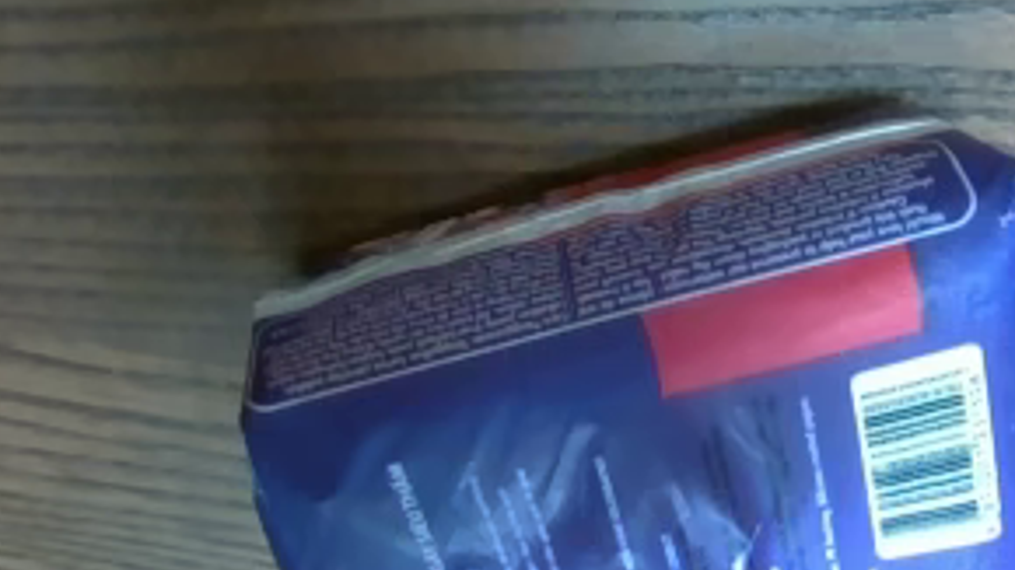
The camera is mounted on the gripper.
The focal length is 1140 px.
For the barcode, the width is 0.8 inches.
The camera's distance to the pack comes out to 6.3 inches.
The real-world distance between the pack at pixel (642, 417) and the barcode at pixel (922, 396) is approximately 1.6 inches.
